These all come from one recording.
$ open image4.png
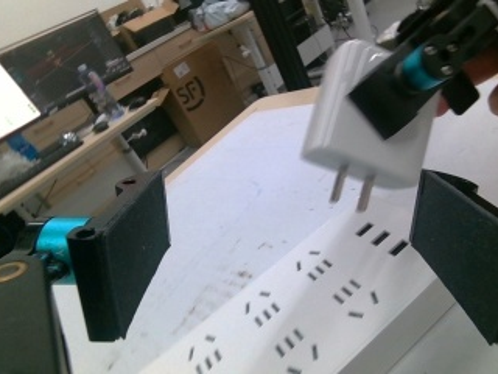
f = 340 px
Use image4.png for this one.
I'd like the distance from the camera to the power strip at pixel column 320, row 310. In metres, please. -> I'd estimate 0.185m.
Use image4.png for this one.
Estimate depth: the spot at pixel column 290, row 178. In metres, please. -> I'd say 0.374m.
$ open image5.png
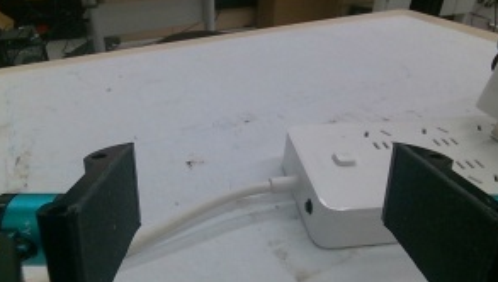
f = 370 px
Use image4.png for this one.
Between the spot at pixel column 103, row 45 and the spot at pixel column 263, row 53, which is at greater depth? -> That's the spot at pixel column 263, row 53.
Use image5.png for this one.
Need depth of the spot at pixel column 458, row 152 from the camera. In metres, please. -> Somewhere near 0.241m.
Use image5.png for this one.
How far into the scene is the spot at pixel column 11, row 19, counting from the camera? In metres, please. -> Close to 2.317m.
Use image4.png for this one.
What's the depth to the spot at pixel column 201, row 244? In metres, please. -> About 0.350m.
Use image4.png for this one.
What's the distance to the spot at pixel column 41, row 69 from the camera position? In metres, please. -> Roughly 1.545m from the viewpoint.
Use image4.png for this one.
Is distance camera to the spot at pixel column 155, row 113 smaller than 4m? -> Yes
